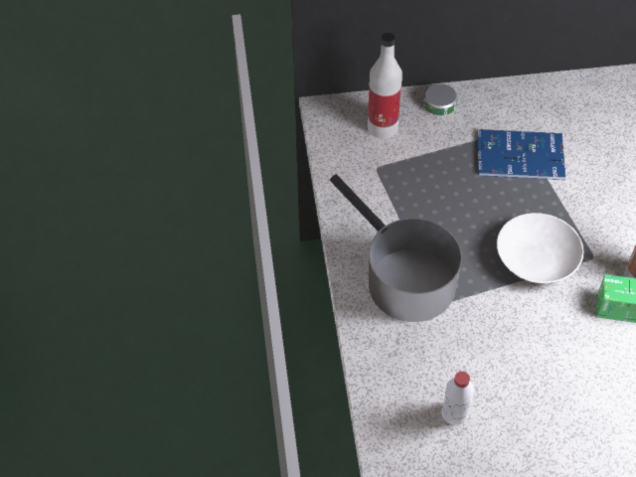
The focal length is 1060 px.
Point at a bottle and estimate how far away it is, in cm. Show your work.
Position in the image: (457, 398)
Opposite edges: (445, 395), (471, 401)
Apparent size = sqrt((471 - 445)**2 + (401 - 395)**2) = 27 px
Actual size ~ 5.3 cm
Depth = focal length * actual size / apparent size = 1060 * 5.3 / 27 = 208.1 cm
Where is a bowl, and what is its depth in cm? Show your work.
Position in the image: (540, 247)
Opposite edges: (498, 247), (582, 247)
Apparent size = 582 - 498 = 84 px
Actual size ~ 18.7 cm
Depth = focal length * actual size / apparent size = 1060 * 18.7 / 84 = 236.0 cm
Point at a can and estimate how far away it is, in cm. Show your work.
Position in the image: (440, 99)
Opposite edges: (423, 99), (456, 99)
Apparent size = 456 - 423 = 33 px
Actual size ~ 8.2 cm
Depth = focal length * actual size / apparent size = 1060 * 8.2 / 33 = 263.4 cm
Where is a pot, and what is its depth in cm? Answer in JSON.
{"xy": [408, 263], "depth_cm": 239.9}
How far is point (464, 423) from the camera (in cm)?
216.8
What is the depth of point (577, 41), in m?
2.681
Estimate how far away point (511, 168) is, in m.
2.553
